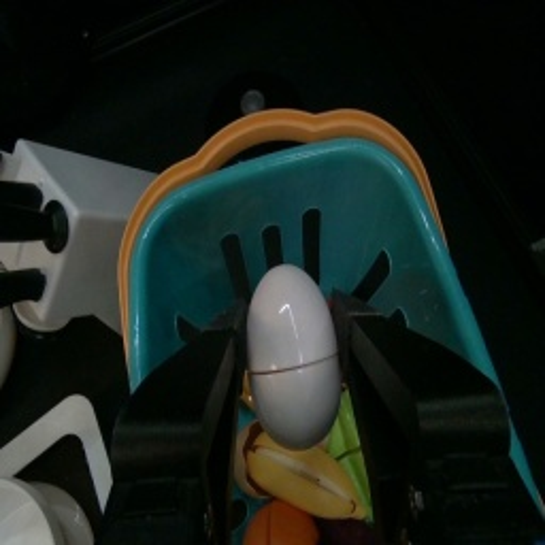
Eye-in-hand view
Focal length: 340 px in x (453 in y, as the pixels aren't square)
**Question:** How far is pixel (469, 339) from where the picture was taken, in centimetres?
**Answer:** 16.9 centimetres

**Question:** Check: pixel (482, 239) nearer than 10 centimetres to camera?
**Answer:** no

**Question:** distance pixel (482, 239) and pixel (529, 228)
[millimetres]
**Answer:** 38 millimetres

